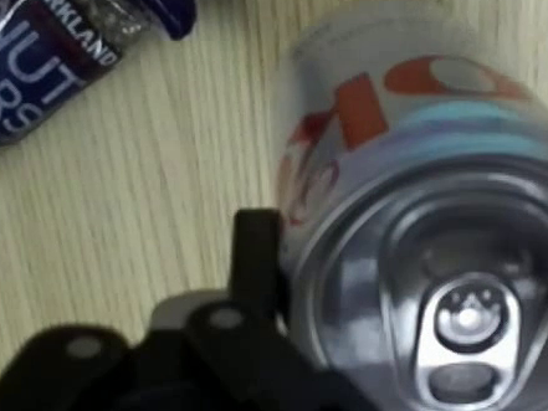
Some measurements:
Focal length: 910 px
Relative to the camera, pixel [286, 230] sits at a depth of 14.9 cm.
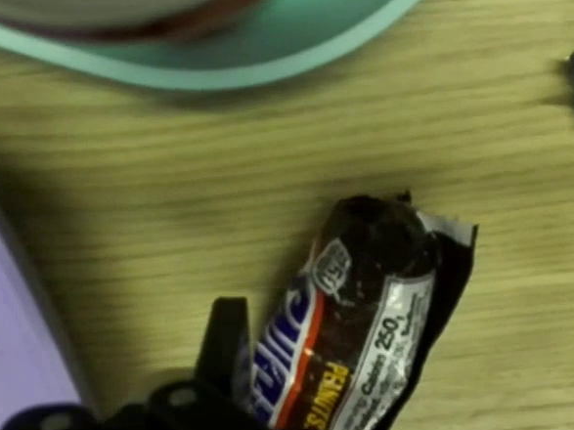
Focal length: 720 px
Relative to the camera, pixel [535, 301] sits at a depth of 18.0 cm.
